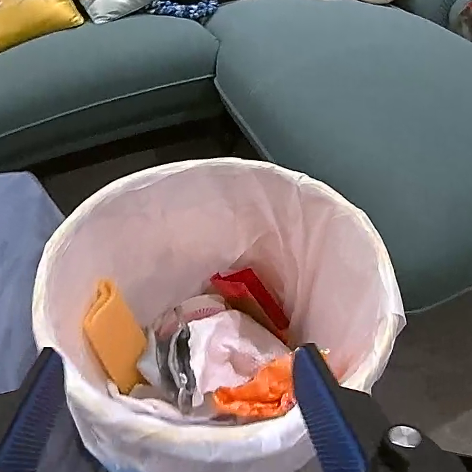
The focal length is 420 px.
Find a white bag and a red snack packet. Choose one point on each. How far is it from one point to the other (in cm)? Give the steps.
White bag: at (159, 230), depth ≈ 38.6 cm
Red snack packet: at (241, 287), depth ≈ 39.9 cm
Difference in the image plane ≈ 9.5 cm
Depth difference = 39.9 - 38.6 = 1.3 cm
Distance = √(difference in the image plane² + depth difference²) = √(9.5² + 1.3²) = 9.6 cm
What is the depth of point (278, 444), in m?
0.186
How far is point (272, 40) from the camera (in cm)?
84.6
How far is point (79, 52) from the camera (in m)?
0.940
